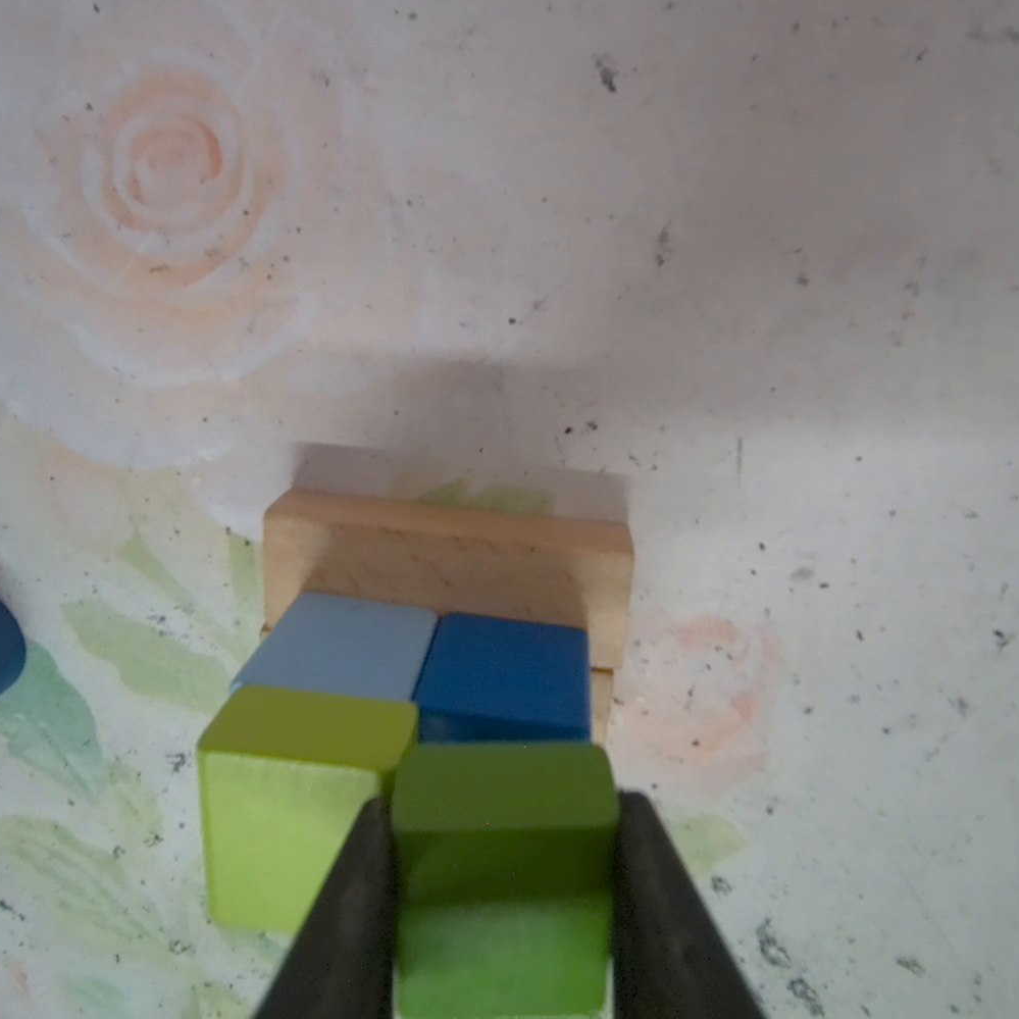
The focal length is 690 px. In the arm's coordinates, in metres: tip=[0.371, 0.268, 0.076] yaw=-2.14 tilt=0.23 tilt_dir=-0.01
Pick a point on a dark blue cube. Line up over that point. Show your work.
Dark blue cube: at (507, 672)
Where the gripper would land: (496, 838)
Error right in the picture ~ -0.001 m
Error up in the picture ~ 0.004 m
Picture right, in the arm's axes = (cos(yaw), sin(yaw)) = (cos(-2.14), sin(-2.14)) = (-0.539, -0.842)
Picture up, in the arm's axes = (-sin(yaw), cos(yaw)) = (0.842, -0.539)
Move = error right * picture right + error up * picture up = -0.001 * (-0.539, -0.842) + 0.004 * (0.842, -0.539) = (0.004, -0.001) m
Target = tip + move = (0.371, 0.268) + (0.004, -0.001) = (0.375, 0.267) m
Length of the move = sqrt(0.004**2 + (-0.001)**2) = 0.004 m
Already lined up (within 0.02 m)? 0.004 < 0.02, so yes
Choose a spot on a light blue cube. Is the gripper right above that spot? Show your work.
Light blue cube: at (344, 647)
Where the gripper would land: (496, 838)
Error right in the picture ~ -0.031 m
Error up in the picture ~ 0.008 m
Picture right, in the arm's axes = (cos(yaw), sin(yaw)) = (cos(-2.14), sin(-2.14)) = (-0.539, -0.842)
Picture up, in the arm's axes = (-sin(yaw), cos(yaw)) = (0.842, -0.539)
Move = error right * picture right + error up * picture up = -0.031 * (-0.539, -0.842) + 0.008 * (0.842, -0.539) = (0.023, 0.022) m
Target = tip + move = (0.371, 0.268) + (0.023, 0.022) = (0.394, 0.290) m
Length of the move = sqrt(0.023**2 + 0.022**2) = 0.032 m
Lined up (within 0.02 m)? 0.032 >= 0.02, so no
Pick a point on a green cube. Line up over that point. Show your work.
Green cube: at (296, 753)
Where the gripper would land: (496, 838)
Error right in the picture ~ -0.029 m
Error up in the picture ~ 0.008 m
Picture right, in the arm's axes = (cos(yaw), sin(yaw)) = (cos(-2.14), sin(-2.14)) = (-0.539, -0.842)
Picture up, in the arm's axes = (-sin(yaw), cos(yaw)) = (0.842, -0.539)
Move = error right * picture right + error up * picture up = -0.029 * (-0.539, -0.842) + 0.008 * (0.842, -0.539) = (0.022, 0.020) m
Target = tip + move = (0.371, 0.268) + (0.022, 0.020) = (0.393, 0.288) m
Length of the move = sqrt(0.022**2 + 0.020**2) = 0.030 m
Already lined up (within 0.02 m)? 0.030 >= 0.02, so no
